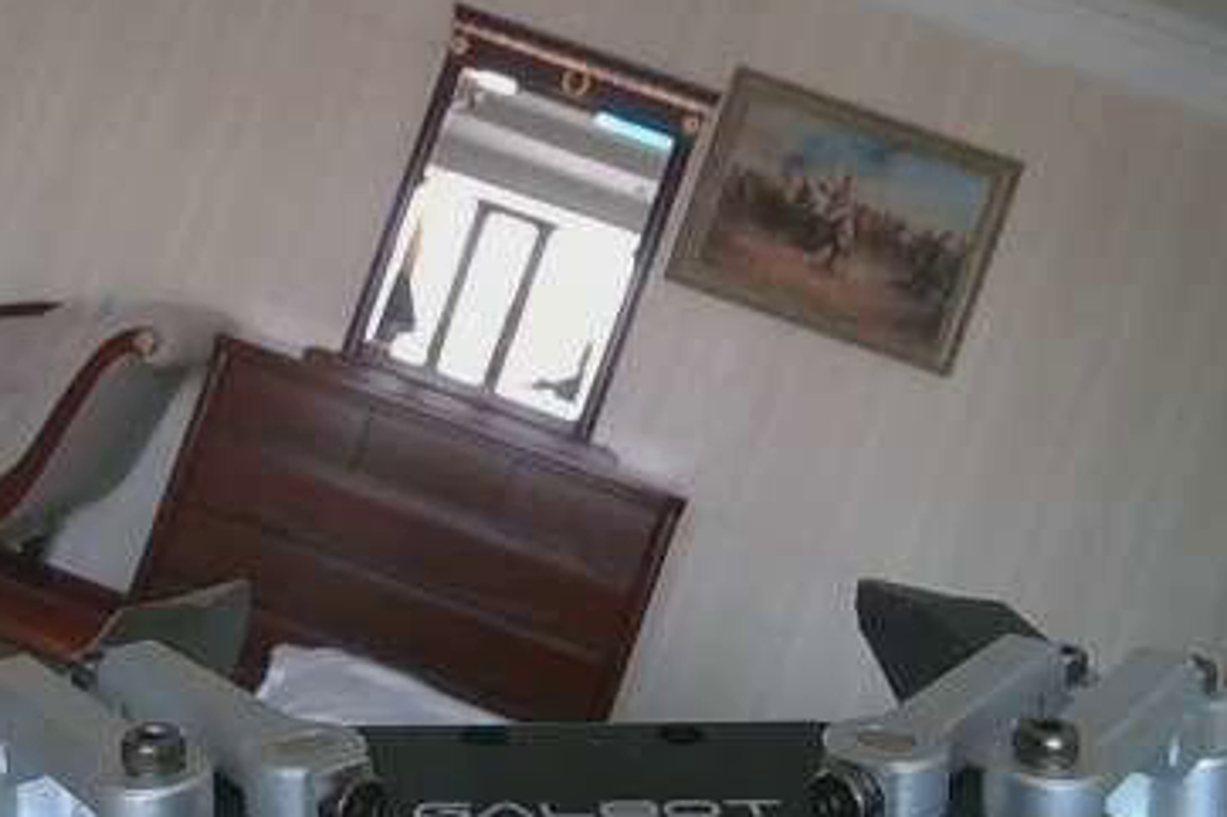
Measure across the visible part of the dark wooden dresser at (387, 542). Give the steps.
Actual span ≈ 112.7 cm
Edges: (173, 464), (634, 633)
Apparent span = √((634 − 173)² + (633 − 464)²) = 491 px
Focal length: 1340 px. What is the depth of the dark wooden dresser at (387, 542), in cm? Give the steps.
Distance from the camera = focal length × actual span ÷ apparent span = 1340 × 112.7 ÷ 491 = 307.6 cm
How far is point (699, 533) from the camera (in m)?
3.504
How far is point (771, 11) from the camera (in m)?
3.548
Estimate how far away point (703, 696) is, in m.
3.480
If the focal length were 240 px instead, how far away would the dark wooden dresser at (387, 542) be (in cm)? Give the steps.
Distance from the camera = focal length × actual span ÷ apparent span = 240 × 112.7 ÷ 491 = 55.1 cm
